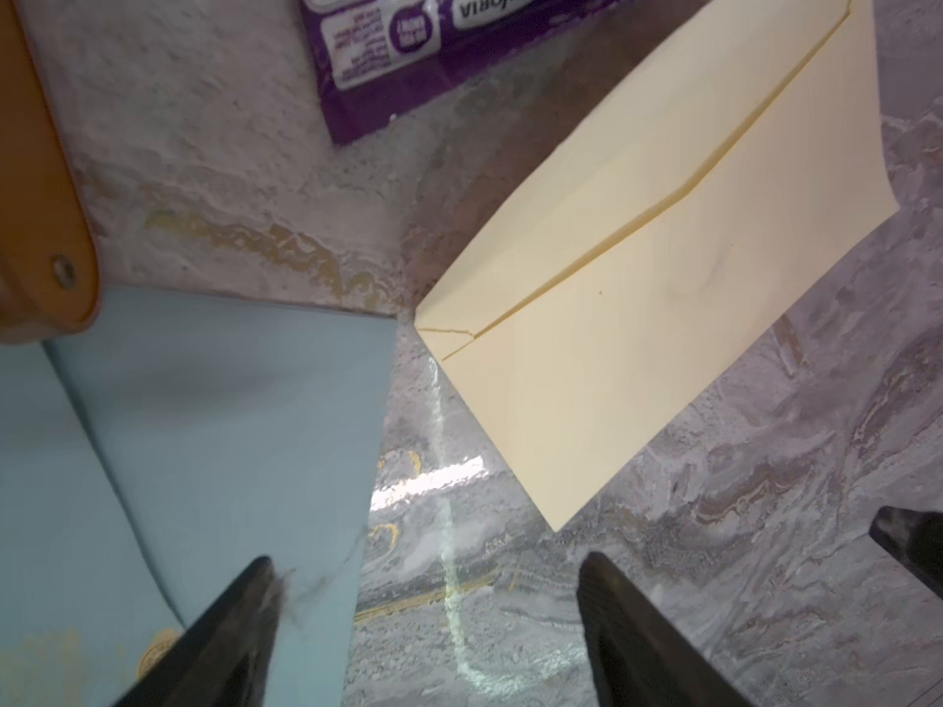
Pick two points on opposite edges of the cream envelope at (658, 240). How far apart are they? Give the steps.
True span ≈ 22.1 cm
Endpoints: (474, 414), (874, 37)
Apparent span = √((874 − 474)² + (414 − 37)²) = 550 px
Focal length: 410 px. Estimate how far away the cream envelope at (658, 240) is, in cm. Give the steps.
Depth = focal length × true span / apparent span = 410 × 22.1 / 550 = 16.5 cm
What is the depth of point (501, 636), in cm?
18.4
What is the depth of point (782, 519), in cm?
24.0
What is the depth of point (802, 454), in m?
0.230
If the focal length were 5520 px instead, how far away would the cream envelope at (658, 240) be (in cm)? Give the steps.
Depth = focal length × true span / apparent span = 5520 × 22.1 / 550 = 221.8 cm
